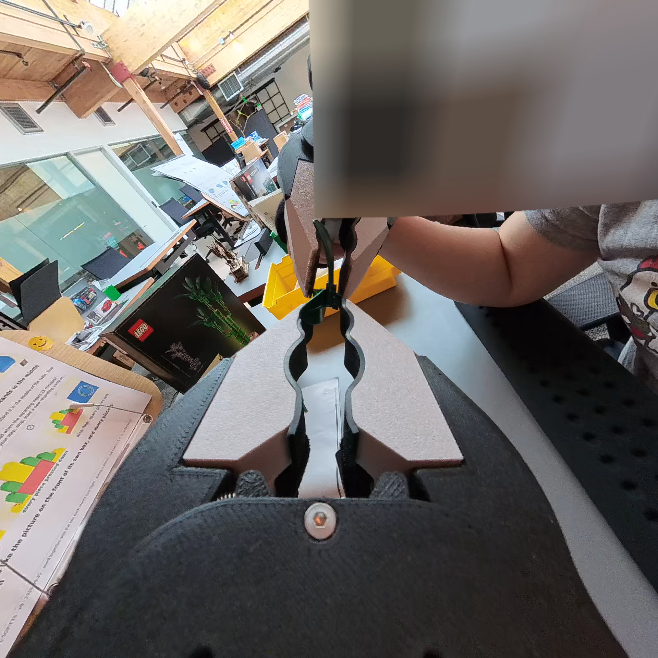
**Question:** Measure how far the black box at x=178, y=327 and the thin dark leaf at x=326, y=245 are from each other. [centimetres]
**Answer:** 39.4

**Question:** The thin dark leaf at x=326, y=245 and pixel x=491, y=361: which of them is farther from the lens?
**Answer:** pixel x=491, y=361

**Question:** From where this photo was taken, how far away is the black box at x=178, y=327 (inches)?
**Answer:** 17.6

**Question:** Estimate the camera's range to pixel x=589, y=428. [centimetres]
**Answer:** 26.4

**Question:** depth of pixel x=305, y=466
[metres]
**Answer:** 0.392

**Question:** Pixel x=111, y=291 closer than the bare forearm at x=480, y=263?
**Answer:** No

